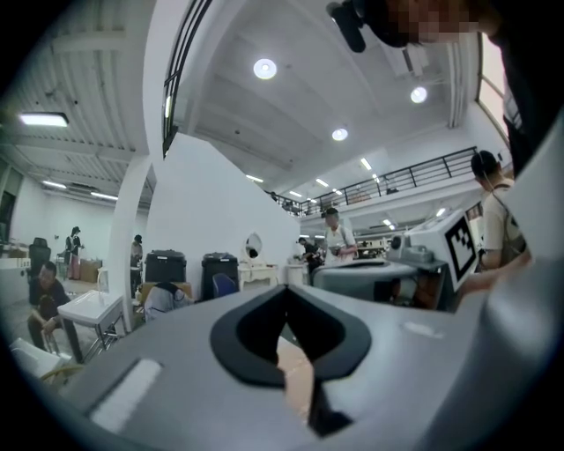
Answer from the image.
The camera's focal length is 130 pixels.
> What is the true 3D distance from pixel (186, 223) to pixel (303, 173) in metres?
6.07 metres
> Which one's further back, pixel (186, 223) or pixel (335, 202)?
pixel (335, 202)
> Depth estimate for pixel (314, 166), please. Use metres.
6.30 metres
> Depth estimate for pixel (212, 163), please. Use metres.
2.80 metres
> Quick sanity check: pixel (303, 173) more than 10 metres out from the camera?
no
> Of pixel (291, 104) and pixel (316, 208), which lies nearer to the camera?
pixel (291, 104)
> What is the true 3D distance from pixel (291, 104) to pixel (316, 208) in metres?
4.74 metres
